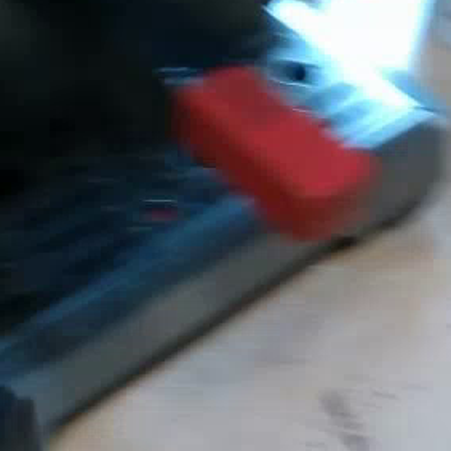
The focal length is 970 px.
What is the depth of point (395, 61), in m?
0.589
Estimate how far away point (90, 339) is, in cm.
35.0
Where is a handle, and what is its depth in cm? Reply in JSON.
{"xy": [272, 154], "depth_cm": 21.8}
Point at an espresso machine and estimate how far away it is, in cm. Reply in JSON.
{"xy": [139, 288], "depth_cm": 36.6}
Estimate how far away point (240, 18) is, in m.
0.495
